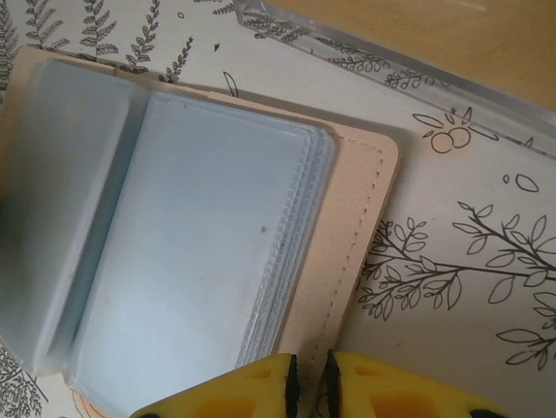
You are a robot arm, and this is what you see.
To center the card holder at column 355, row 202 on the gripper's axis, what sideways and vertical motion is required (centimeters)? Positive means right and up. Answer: +1, +4
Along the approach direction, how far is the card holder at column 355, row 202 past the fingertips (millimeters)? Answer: 15
